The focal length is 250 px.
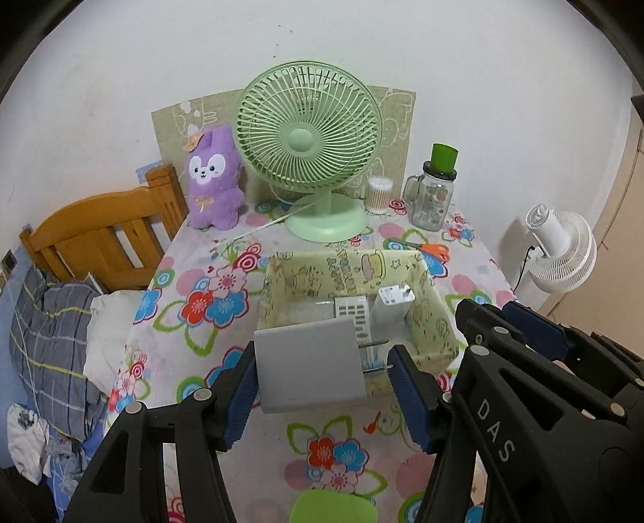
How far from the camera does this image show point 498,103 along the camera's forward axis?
16.34 inches

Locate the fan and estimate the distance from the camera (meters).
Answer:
(308,137), 0.301 meters

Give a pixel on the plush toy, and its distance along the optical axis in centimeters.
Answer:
[215,177], 45.6 centimeters

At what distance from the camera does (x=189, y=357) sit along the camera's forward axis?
0.982ft

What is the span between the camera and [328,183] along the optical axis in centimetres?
38.1

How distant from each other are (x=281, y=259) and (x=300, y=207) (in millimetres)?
246

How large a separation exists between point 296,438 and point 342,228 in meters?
0.375

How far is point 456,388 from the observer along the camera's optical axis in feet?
0.207

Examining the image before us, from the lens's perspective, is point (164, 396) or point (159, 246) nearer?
point (164, 396)

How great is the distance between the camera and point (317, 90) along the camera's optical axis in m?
0.257

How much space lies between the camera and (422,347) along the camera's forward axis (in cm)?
27.1

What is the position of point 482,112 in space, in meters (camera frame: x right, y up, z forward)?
(0.394, 0.383, 0.443)

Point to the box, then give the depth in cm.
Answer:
(437, 323), 24.5 cm

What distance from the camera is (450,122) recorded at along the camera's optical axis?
47.3 cm

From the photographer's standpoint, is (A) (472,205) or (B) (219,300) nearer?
(B) (219,300)

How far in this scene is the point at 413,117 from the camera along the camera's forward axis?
0.473 meters

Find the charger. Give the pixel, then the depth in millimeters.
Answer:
(310,365), 95 millimeters

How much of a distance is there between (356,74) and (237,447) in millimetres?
655

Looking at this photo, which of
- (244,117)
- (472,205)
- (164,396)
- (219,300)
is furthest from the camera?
(472,205)

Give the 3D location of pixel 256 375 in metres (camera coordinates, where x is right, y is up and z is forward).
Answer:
(-0.028, -0.048, 0.096)

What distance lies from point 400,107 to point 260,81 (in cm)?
33.8
